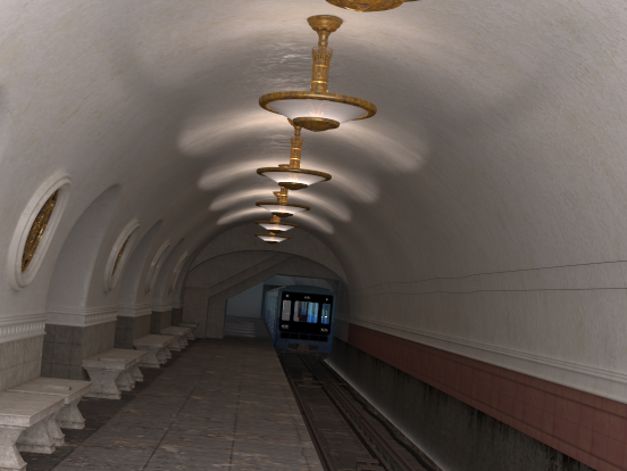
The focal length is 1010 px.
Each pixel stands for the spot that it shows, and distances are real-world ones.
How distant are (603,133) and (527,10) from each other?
131 cm

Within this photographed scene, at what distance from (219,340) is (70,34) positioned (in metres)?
26.8

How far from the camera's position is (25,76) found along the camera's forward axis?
6870mm

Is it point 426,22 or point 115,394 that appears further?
point 115,394

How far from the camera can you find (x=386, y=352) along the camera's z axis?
78.3 feet

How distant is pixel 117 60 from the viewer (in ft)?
26.7

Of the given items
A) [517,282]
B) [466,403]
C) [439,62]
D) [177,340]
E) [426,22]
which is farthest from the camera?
[177,340]

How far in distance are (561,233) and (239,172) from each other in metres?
9.56

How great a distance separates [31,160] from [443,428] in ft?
34.1

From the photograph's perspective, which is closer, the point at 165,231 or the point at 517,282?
the point at 517,282

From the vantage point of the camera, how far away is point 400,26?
852 cm

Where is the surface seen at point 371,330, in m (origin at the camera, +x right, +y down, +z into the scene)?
(1.57, 2.55, 27.07)

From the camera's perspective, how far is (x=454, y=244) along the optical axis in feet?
48.9

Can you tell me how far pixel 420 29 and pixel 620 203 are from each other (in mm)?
2151

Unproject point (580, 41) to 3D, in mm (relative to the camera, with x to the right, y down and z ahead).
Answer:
(1803, -1305, 6958)

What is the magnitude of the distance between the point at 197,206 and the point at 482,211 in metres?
9.64

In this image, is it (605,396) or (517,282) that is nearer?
(605,396)

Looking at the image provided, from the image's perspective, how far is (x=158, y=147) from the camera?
492 inches

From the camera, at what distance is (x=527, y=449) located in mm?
11907

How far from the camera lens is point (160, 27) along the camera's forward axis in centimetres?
791

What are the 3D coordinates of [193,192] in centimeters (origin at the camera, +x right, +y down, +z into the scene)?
(-223, -79, 1866)

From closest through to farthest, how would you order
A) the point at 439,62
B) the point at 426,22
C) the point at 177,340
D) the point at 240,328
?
the point at 426,22 < the point at 439,62 < the point at 177,340 < the point at 240,328

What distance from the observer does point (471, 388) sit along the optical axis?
14.6 meters
